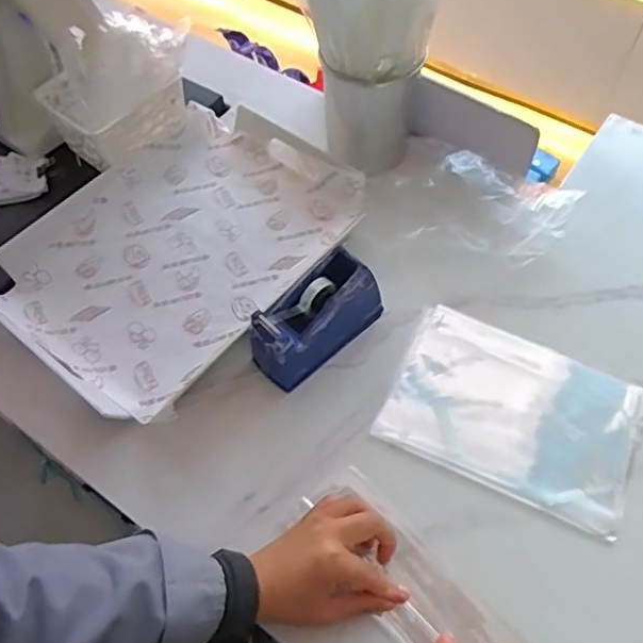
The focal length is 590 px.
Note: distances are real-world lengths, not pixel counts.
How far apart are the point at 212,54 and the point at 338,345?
50.6cm

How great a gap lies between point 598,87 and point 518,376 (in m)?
1.601

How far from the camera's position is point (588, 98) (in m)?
1.867

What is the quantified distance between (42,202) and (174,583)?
19.22 inches

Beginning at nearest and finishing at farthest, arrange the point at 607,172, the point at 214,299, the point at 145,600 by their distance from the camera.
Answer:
the point at 145,600 < the point at 214,299 < the point at 607,172

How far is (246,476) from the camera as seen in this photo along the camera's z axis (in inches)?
21.28

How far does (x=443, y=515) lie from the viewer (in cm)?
51.9

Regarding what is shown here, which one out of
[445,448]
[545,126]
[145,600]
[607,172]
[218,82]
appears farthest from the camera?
[545,126]

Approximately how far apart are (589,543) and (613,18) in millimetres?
1689

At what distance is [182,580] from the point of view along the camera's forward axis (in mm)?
423

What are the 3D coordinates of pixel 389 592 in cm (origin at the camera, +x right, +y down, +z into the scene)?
(5.4, 21.7, 46.6)

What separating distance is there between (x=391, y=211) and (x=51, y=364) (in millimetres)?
392

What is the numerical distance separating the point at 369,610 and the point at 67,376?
346mm

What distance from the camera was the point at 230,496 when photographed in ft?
1.739

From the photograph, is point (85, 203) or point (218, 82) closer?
point (85, 203)

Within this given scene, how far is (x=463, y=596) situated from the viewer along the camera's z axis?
0.485 meters

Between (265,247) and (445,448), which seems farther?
(265,247)

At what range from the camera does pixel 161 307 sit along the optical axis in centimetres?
64.2

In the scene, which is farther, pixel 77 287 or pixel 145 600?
pixel 77 287

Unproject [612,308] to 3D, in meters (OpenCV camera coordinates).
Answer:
(0.308, -0.014, 0.631)

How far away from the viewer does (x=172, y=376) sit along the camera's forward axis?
0.595 meters

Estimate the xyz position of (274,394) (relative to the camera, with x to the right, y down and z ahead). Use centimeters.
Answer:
(-4.7, 7.3, 58.9)

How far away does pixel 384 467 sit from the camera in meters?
0.546
